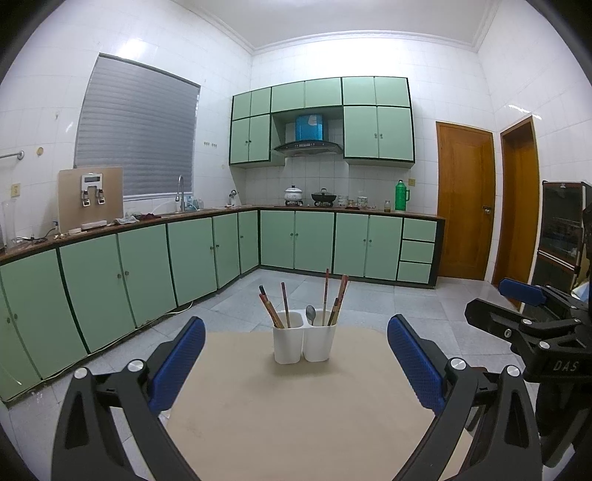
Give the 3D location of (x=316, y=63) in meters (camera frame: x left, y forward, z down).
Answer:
(-0.291, 2.445, -2.741)

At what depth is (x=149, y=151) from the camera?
1.69m

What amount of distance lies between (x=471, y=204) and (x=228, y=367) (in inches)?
121.46

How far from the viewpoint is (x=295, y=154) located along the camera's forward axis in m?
2.80

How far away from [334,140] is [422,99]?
4.553ft

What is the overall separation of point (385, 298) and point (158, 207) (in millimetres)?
2369

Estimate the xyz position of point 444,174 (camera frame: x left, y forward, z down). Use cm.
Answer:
(-184.6, 227.0, -97.1)

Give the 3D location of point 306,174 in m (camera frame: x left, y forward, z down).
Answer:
(-0.135, 2.930, -1.042)

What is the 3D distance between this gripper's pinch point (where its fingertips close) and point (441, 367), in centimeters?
8.6

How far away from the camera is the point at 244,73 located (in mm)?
2675

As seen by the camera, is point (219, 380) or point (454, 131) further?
point (454, 131)

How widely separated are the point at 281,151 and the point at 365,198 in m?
1.16

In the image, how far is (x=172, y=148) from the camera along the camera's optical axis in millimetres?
1954

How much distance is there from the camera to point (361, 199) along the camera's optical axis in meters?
2.35

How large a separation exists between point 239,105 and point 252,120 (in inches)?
14.35

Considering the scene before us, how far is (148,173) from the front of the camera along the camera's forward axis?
5.734 ft

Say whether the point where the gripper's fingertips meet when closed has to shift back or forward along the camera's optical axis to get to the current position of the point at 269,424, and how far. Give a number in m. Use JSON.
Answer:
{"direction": "forward", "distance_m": 0.210}

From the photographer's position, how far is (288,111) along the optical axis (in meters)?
2.41

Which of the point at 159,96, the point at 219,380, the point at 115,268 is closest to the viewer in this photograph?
the point at 219,380

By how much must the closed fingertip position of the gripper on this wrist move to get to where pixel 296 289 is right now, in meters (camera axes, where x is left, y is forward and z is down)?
(-0.008, 2.125, 0.345)

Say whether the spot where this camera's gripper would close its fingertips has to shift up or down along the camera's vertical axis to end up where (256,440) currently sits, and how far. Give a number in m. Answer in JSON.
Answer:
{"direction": "down", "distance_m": 0.305}

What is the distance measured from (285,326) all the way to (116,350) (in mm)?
1360

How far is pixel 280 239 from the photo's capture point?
2.71 metres

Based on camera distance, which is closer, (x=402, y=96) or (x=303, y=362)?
(x=303, y=362)

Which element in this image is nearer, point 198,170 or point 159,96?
point 159,96

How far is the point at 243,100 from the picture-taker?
8.393 ft

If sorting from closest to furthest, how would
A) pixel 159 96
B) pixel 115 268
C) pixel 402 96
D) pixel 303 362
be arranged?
1. pixel 303 362
2. pixel 115 268
3. pixel 159 96
4. pixel 402 96
